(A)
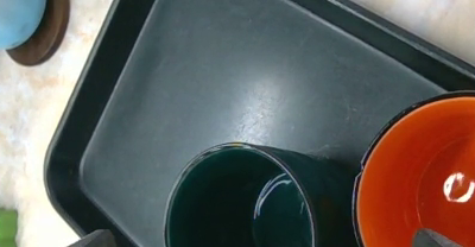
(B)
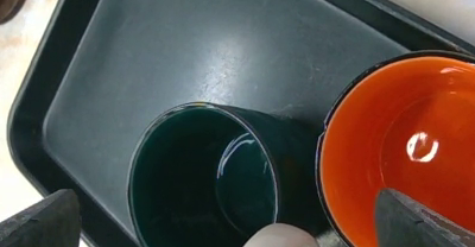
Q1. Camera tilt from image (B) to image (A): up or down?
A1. Up

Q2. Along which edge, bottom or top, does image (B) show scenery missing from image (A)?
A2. Bottom

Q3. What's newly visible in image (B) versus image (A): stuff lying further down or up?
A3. Down

